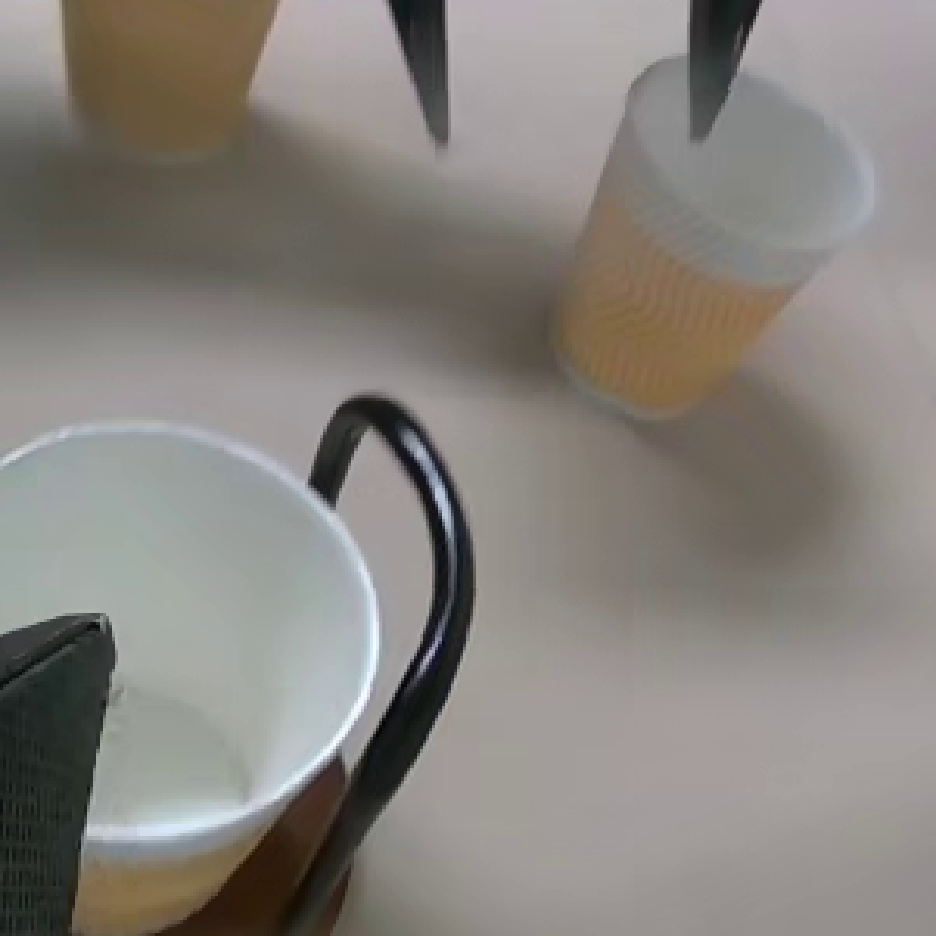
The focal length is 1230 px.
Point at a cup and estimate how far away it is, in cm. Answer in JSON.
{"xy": [701, 240], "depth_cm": 31.0}
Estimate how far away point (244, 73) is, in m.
0.360
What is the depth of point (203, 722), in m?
0.269
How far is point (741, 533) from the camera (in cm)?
36.4
